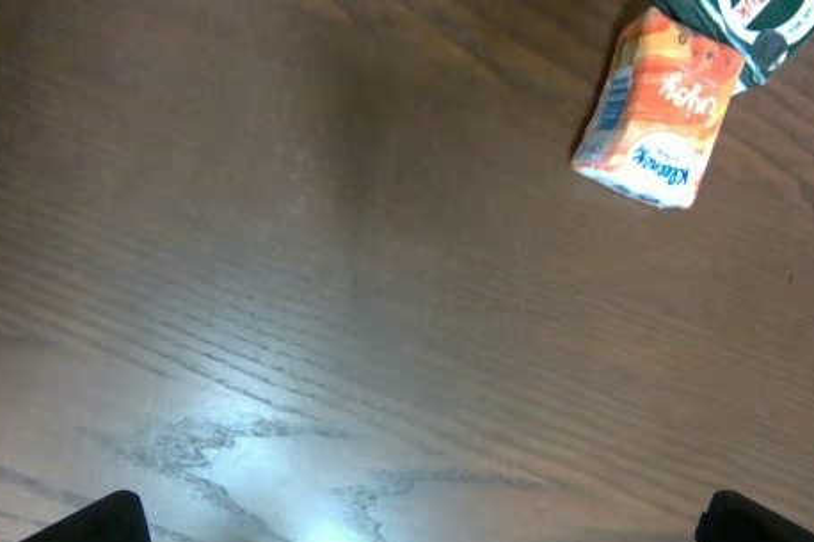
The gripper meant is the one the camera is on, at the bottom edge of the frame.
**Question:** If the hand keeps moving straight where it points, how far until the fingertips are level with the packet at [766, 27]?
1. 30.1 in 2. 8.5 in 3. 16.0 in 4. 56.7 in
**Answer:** 2.

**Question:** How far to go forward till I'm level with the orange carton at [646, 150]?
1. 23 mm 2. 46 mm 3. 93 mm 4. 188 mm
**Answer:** 4.

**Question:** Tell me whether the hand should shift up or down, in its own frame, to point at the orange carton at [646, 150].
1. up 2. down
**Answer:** 1.

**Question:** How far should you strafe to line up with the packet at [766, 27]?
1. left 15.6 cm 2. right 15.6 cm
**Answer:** 2.

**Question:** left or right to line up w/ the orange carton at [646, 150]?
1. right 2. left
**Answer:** 1.

